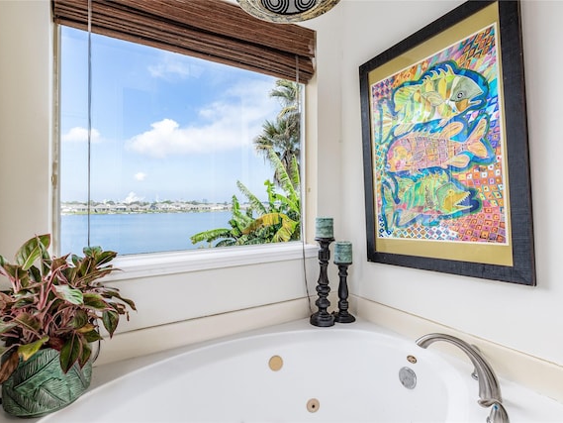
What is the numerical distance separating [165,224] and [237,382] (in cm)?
78

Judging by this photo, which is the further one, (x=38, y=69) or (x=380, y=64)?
(x=380, y=64)

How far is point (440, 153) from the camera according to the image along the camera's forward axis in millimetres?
1303

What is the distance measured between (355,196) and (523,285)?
2.86 ft

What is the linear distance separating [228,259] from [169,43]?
1.03 metres

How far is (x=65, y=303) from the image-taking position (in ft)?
3.05

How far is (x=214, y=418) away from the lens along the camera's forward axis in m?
1.25

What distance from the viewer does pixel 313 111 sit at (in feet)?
5.99

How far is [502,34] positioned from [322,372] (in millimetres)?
1491

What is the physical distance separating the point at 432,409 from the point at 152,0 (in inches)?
77.5

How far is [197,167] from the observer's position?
1.62 metres

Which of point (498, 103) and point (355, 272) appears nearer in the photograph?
point (498, 103)

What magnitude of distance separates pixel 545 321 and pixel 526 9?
102 centimetres

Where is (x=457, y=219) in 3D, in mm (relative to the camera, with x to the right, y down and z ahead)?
(688, 31, 1257)

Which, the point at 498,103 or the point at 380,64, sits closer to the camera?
the point at 498,103

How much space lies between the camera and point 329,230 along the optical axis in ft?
5.42

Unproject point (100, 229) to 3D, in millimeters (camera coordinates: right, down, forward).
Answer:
(-782, 77, 1380)

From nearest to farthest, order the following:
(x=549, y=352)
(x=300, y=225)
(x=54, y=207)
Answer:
(x=549, y=352)
(x=54, y=207)
(x=300, y=225)

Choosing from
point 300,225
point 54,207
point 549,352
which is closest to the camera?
point 549,352

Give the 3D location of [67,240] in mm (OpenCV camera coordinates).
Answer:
(-862, 116, 1289)

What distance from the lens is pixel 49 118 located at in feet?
3.90

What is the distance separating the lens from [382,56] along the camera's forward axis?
1553mm

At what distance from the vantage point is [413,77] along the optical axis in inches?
55.4
